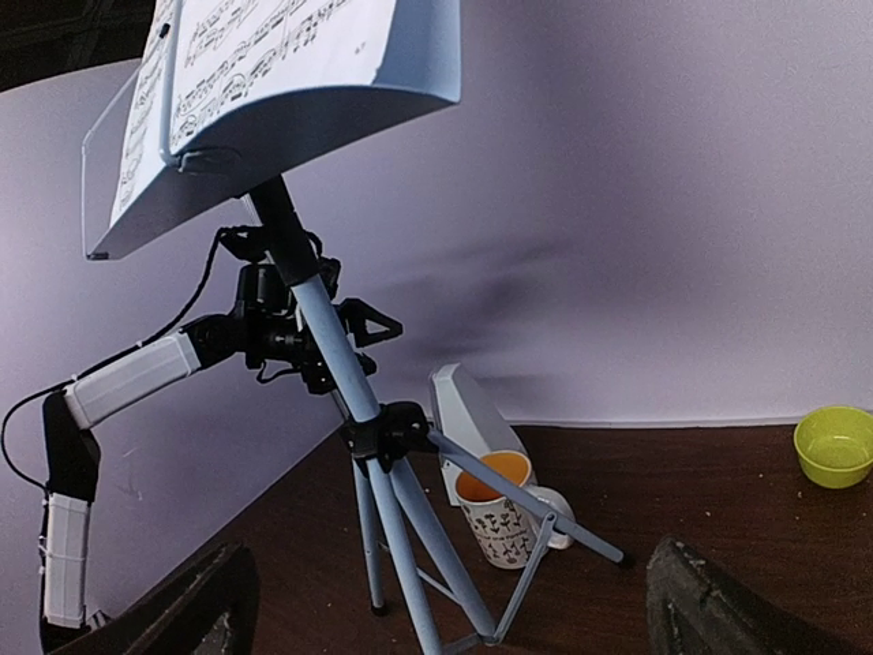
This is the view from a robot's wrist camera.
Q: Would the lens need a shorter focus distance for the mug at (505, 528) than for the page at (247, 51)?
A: No.
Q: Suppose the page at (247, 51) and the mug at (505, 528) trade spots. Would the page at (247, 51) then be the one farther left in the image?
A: No.
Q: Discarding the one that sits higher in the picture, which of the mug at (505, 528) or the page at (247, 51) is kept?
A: The mug.
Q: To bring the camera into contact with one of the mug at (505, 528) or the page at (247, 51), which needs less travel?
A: The page.
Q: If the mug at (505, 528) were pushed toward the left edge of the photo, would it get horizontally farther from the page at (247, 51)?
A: No.
